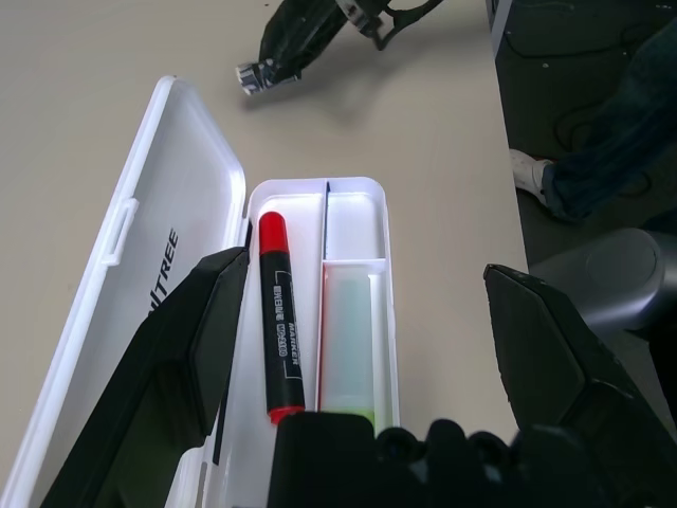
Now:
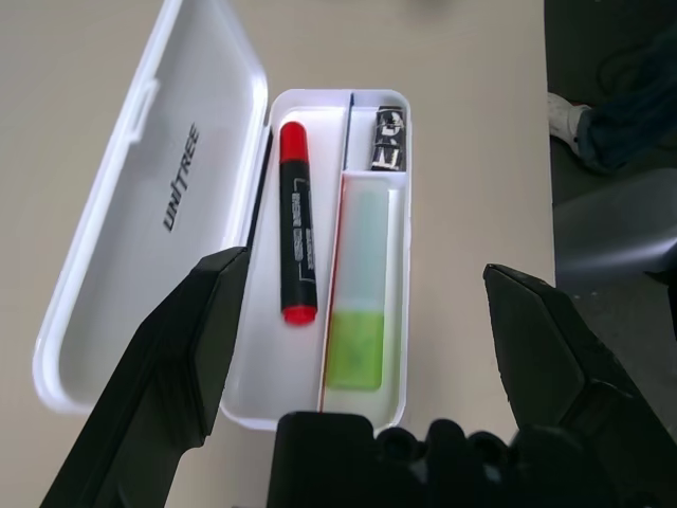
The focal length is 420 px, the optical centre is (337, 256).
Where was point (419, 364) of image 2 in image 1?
hidden
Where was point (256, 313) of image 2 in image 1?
[241, 416]
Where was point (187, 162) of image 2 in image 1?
[167, 267]
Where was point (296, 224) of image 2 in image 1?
[279, 319]
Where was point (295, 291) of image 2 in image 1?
[281, 390]
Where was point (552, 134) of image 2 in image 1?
[519, 188]
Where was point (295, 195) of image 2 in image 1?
[277, 288]
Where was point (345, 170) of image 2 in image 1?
[325, 259]
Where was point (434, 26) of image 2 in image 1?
[401, 113]
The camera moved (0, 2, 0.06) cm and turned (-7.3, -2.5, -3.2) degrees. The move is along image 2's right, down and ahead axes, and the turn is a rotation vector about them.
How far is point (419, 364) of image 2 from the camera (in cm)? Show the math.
Match in image 1: hidden, so can't triangulate
Depth by eye ≈ 19.8 cm
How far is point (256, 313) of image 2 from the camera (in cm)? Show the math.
Match in image 1: (241, 416)
Lens distortion: small
Corrected for the turn = (241, 416) rotated by (7.3, 2.5, 3.2) degrees = (256, 351)
Parallax in y = 351 − 313 = 38 px
Pixels from centre = 351 − 256 = 95 px
Depth = (focal length × move down − pixels from centre × move ahead) / parallax = (420 × 2 − 95 × 0.06) / 38 = (840 − 5.7) / 38 = 834.3 / 38 = 22.0 cm
